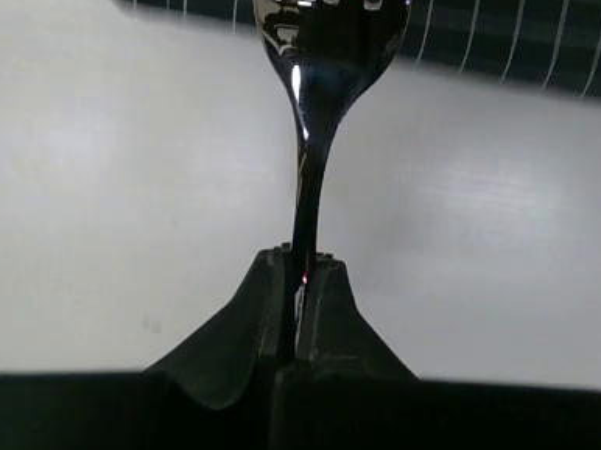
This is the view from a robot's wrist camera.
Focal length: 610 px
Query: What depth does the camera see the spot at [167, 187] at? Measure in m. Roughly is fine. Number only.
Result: 0.26
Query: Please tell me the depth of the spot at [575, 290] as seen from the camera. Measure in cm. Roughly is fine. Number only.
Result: 29
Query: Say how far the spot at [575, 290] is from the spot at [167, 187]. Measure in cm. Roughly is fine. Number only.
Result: 20
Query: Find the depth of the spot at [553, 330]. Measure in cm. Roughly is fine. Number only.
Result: 30
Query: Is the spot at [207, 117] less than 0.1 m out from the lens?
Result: No
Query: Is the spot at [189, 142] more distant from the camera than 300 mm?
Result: No
